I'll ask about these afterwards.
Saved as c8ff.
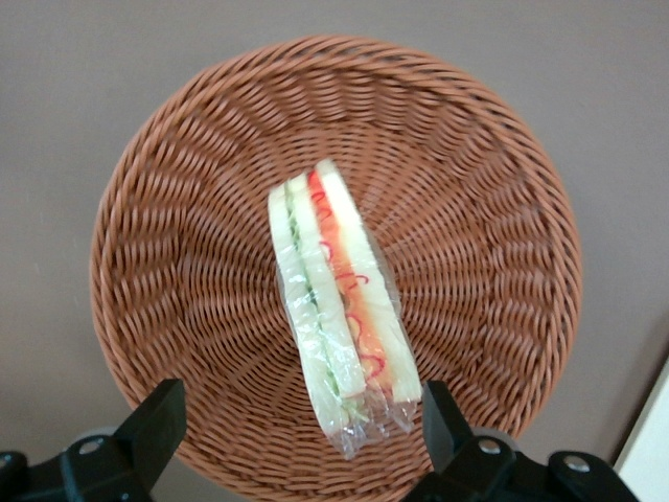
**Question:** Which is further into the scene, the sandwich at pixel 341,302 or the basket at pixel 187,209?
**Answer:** the basket

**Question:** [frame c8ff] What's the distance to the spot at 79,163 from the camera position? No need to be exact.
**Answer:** 29 cm

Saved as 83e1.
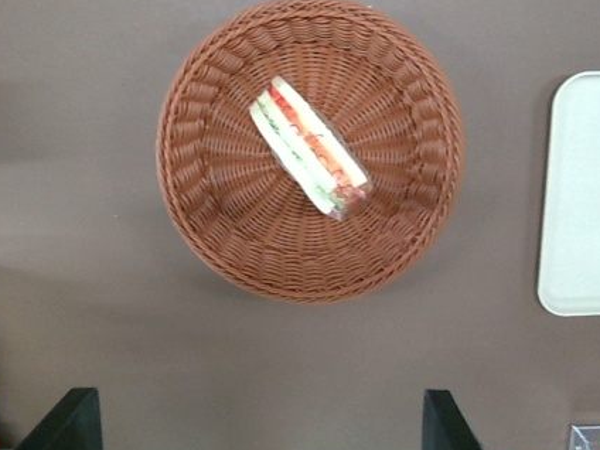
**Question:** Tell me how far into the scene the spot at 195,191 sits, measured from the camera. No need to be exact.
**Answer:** 56 cm

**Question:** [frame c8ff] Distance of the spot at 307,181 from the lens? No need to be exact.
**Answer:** 24 cm

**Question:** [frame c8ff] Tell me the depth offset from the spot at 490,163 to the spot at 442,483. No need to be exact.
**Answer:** -16 cm

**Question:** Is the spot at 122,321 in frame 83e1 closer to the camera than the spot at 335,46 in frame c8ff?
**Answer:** no

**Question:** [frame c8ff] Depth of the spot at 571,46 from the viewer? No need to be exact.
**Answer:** 27 cm

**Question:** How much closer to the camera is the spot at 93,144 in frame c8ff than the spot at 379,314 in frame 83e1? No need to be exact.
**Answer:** 34 cm

